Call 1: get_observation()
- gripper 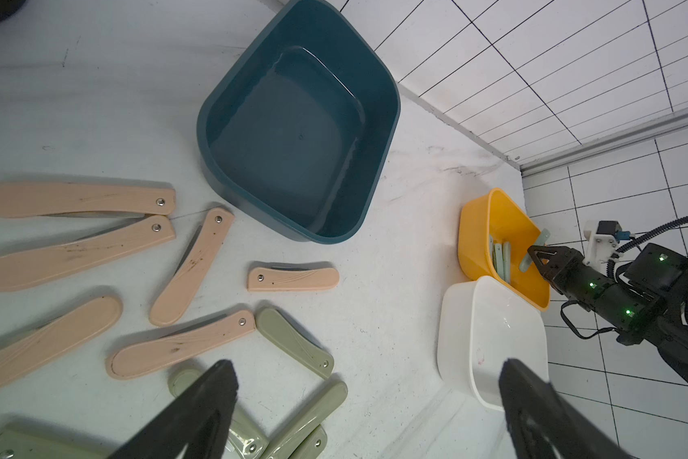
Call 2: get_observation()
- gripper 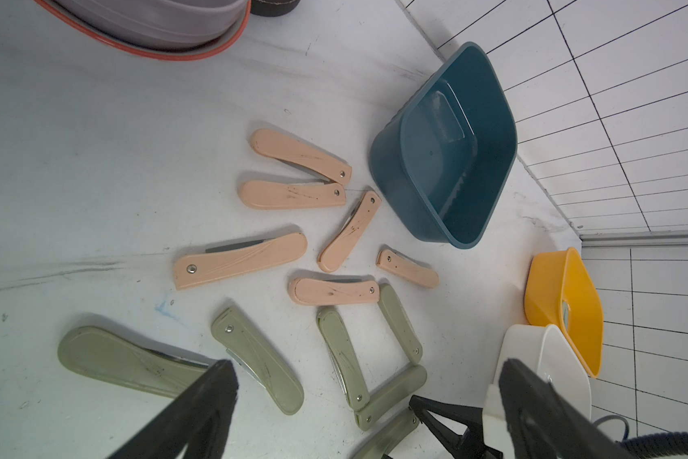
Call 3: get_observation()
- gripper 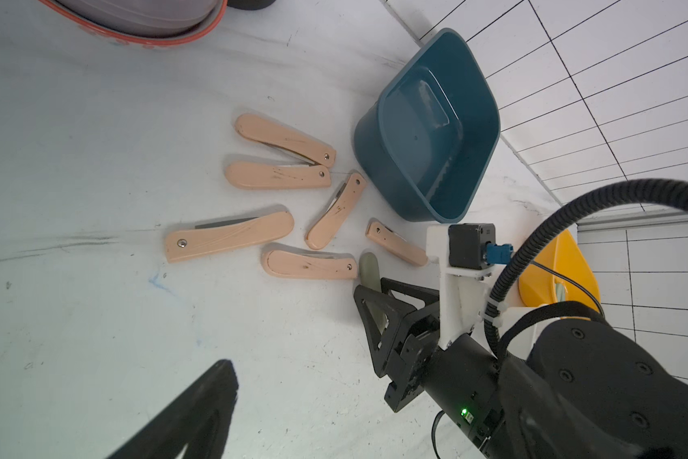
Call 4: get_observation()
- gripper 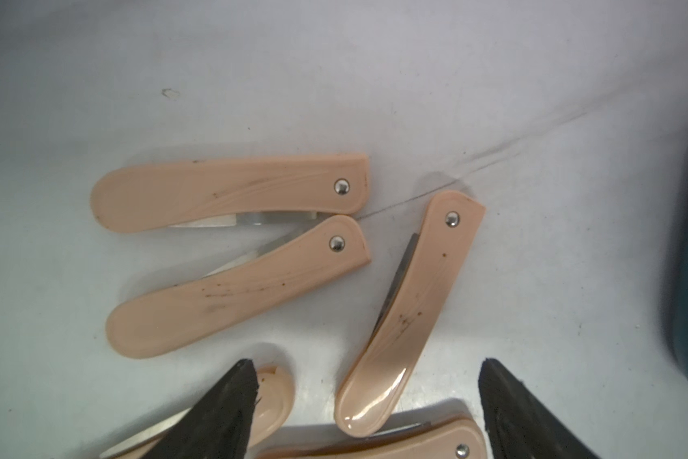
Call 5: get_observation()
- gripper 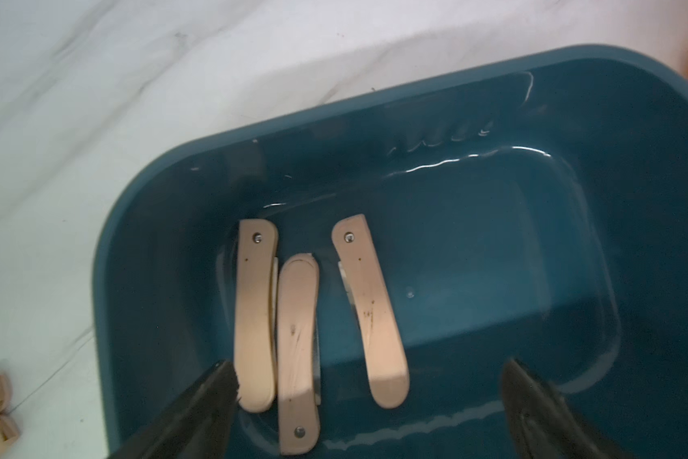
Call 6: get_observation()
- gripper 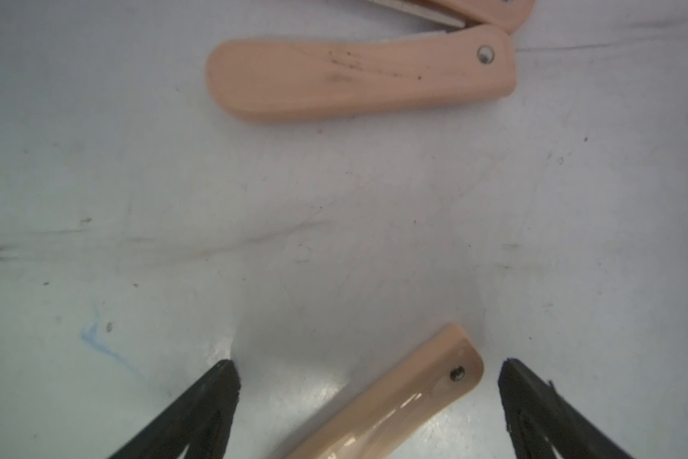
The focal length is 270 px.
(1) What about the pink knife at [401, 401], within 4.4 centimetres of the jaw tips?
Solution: yes
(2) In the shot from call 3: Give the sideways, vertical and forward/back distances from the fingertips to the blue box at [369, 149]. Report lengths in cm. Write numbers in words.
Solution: right: one centimetre, up: two centimetres, forward: twenty-two centimetres
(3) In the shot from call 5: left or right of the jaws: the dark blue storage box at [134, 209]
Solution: left
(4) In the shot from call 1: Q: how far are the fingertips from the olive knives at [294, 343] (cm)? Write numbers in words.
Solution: twenty centimetres
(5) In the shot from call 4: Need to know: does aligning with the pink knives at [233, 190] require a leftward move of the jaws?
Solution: yes
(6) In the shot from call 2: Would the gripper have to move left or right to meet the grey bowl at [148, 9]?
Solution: left
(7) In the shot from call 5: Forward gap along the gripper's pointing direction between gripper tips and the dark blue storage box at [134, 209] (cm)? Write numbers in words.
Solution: three centimetres
